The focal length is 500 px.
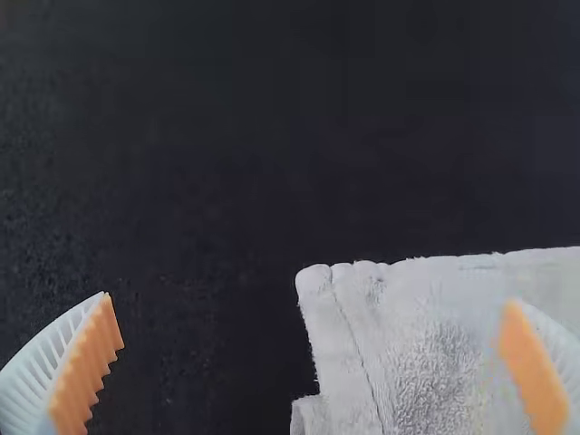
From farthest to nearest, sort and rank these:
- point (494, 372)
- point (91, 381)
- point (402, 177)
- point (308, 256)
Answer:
point (402, 177), point (308, 256), point (494, 372), point (91, 381)

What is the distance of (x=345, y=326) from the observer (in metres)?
0.17

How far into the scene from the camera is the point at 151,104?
214 millimetres

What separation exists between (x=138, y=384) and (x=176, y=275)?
4.5 cm

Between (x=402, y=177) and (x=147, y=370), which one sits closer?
(x=147, y=370)

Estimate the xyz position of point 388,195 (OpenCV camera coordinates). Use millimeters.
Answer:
(33, -13, 214)

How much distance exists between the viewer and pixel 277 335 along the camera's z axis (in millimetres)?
179

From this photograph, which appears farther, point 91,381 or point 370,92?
point 370,92

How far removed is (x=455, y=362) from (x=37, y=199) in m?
0.18

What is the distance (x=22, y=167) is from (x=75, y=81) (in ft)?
0.18

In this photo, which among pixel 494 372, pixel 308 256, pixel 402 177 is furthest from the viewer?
pixel 402 177

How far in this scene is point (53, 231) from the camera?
180 mm

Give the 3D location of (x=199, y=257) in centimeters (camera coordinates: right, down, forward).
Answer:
(-4.3, 1.2, 18.7)

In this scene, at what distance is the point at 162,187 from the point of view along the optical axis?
0.20m

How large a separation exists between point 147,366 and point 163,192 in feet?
0.23

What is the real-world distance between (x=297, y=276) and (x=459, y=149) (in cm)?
10.6

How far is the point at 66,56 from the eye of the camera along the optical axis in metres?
0.22

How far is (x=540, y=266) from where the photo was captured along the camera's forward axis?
0.19 meters

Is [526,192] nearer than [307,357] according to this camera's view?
No

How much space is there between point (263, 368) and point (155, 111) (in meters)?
0.12

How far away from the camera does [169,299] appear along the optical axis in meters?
0.18

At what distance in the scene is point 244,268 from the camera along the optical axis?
18.9cm

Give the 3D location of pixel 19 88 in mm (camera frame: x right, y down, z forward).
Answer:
(-153, -72, 207)
